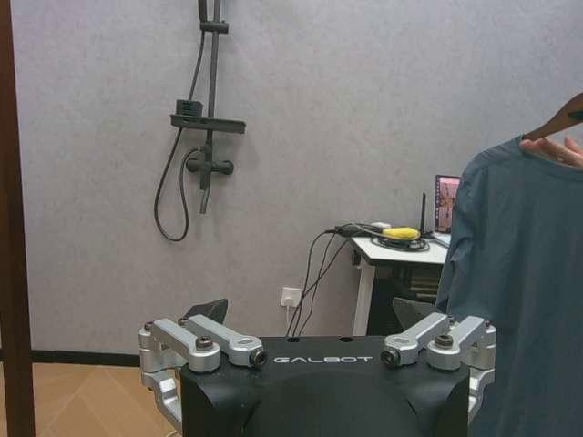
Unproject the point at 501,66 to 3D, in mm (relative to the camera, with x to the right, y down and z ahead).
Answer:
(875, -665, 1501)

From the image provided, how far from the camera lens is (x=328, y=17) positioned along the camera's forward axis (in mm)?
1426

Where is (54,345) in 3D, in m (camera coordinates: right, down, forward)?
(-1.079, 0.550, 1.607)

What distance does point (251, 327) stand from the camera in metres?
1.648

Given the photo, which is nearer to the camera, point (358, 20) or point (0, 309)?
point (0, 309)

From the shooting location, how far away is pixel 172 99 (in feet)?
4.740

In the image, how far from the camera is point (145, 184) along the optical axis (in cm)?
150.0

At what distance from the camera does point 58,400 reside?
139.8cm

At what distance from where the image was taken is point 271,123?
4.882 feet

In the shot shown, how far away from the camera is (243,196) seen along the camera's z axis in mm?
1536

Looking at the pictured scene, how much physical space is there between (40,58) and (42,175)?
0.454m

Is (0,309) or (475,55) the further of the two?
(475,55)

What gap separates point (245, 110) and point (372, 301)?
931 mm

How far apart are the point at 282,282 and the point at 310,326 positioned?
243mm

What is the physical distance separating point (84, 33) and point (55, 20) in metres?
0.112

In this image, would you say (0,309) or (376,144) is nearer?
(0,309)

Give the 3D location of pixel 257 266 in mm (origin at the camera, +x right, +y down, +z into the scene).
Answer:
(-160, 189, 1597)

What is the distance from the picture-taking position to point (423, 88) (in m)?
1.499

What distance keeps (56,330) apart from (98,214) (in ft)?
1.884

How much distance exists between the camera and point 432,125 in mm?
1530

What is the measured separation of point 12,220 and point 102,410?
98.3 centimetres
